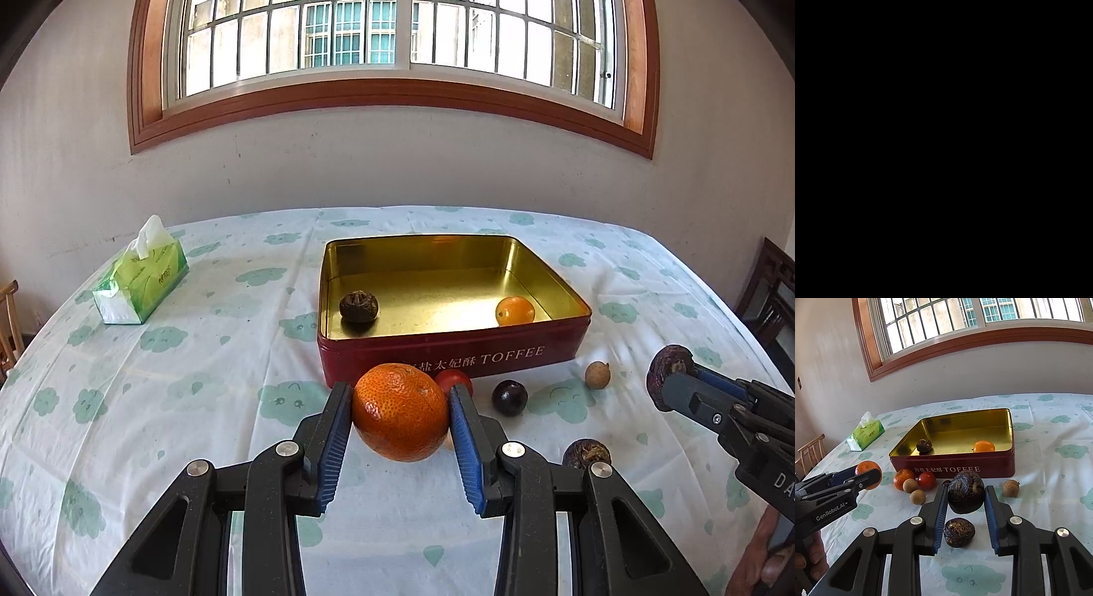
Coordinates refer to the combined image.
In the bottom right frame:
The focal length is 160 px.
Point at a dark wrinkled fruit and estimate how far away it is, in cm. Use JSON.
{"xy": [966, 495], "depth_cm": 11.2}
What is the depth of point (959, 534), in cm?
16.5
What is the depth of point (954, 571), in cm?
14.4
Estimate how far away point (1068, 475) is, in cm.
21.9
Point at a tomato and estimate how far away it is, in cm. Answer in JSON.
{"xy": [927, 481], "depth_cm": 25.6}
